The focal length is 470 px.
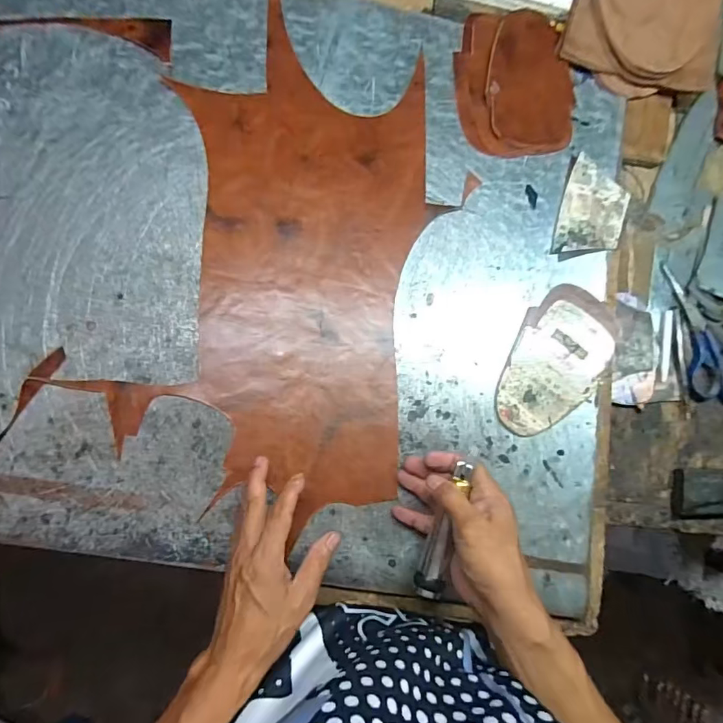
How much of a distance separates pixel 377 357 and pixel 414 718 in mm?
308

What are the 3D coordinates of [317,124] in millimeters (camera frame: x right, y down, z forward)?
(-47, -249, 510)

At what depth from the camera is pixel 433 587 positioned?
0.394 m

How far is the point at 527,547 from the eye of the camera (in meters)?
0.472

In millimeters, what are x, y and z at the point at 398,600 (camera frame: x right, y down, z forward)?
(37, 245, 461)

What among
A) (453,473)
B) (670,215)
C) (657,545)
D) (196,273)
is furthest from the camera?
(657,545)

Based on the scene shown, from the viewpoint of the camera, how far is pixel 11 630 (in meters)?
1.204

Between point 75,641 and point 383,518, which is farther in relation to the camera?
point 75,641

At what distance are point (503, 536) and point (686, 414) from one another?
330mm

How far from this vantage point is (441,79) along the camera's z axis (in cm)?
54.9

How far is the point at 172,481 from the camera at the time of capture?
1.440ft

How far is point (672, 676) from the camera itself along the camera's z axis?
1.322 m

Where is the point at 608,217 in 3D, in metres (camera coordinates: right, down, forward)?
(0.276, -0.159, 0.547)

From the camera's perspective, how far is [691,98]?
61.1 cm

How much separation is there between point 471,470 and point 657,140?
0.472m

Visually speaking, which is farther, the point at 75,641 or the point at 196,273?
the point at 75,641

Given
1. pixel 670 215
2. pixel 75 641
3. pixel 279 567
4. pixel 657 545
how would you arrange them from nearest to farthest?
1. pixel 279 567
2. pixel 670 215
3. pixel 657 545
4. pixel 75 641

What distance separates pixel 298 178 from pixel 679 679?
168.4cm

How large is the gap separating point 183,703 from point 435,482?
257 millimetres

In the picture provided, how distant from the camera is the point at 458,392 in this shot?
497mm

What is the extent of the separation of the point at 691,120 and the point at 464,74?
0.985 feet

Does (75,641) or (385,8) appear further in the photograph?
(75,641)

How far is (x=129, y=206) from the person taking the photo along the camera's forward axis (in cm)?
47.3
